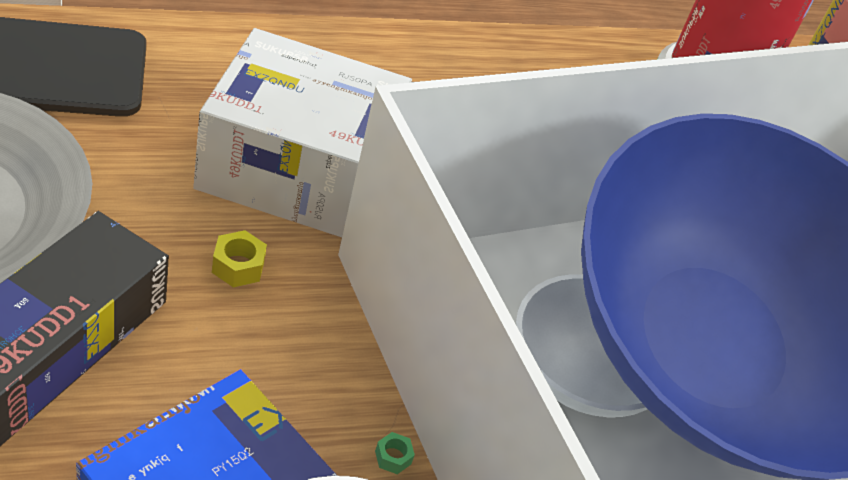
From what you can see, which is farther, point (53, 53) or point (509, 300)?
point (53, 53)

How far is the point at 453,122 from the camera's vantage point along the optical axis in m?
0.563

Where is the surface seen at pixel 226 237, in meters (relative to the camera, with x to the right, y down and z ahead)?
(-0.104, -0.001, 0.590)

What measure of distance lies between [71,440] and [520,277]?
0.256m

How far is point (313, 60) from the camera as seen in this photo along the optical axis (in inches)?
24.99

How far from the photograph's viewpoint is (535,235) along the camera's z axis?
65.4cm

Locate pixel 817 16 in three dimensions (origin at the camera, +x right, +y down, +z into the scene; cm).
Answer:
(83.5, -47.4, 237.2)

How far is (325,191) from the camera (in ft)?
1.981

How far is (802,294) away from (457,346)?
22.1cm

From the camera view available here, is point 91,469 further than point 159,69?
No

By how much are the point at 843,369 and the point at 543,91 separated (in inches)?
8.29

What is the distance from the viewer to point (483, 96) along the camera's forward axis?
558 mm

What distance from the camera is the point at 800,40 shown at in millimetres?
871

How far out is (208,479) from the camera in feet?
1.560

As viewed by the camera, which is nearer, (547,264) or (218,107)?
(218,107)

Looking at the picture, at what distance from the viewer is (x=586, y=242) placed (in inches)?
20.12

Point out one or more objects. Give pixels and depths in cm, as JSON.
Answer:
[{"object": "nut", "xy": [396, 444], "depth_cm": 53.4}, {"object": "box", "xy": [287, 130], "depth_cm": 59.0}]

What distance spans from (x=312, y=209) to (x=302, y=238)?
1.7 cm
